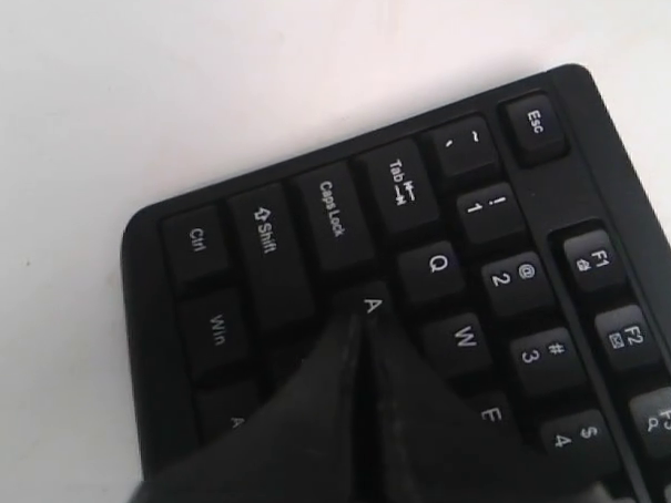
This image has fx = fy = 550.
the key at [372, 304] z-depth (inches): 5.4
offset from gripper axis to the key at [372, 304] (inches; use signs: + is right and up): [0.1, 0.3]
